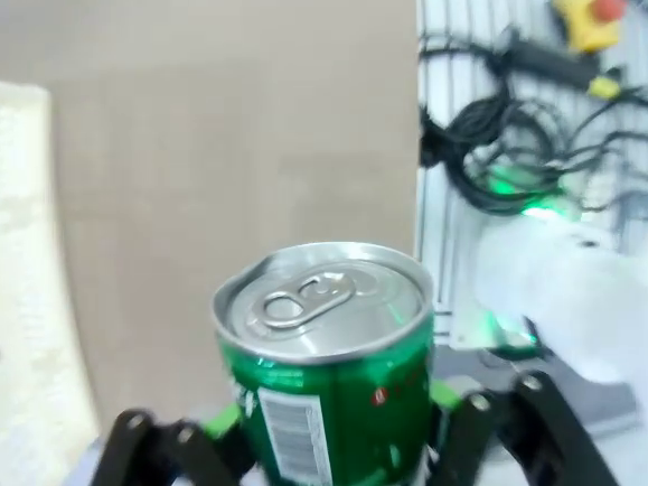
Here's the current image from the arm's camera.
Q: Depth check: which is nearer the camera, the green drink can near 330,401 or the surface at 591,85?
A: The green drink can near 330,401
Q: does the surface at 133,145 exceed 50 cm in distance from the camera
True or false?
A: False
